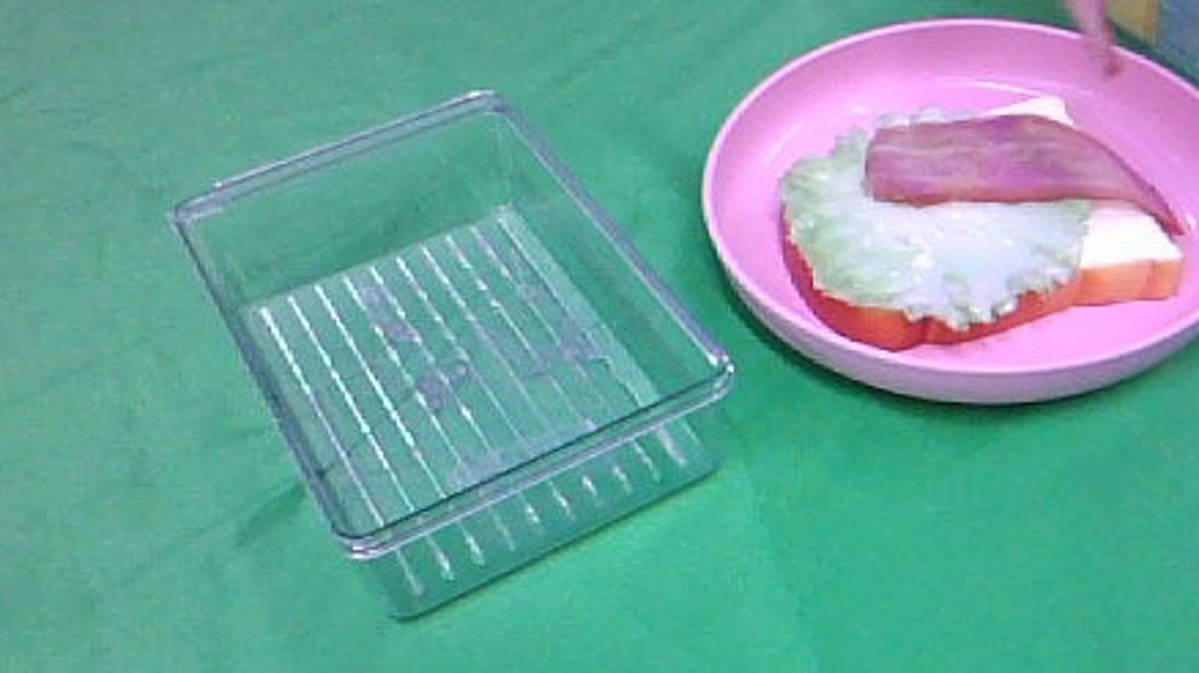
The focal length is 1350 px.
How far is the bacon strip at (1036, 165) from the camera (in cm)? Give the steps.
Real span ≈ 10.3 cm
Edge pixels: (869, 149), (1139, 176)
Span in the image = √((1139 − 869)² + (176 − 149)²) = 271 px
Distance = focal length × real span ÷ span in the image = 1350 × 10.3 ÷ 271 = 51.3 cm
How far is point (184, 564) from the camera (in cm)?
45.1
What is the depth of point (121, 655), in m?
0.428
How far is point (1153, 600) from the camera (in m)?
0.425
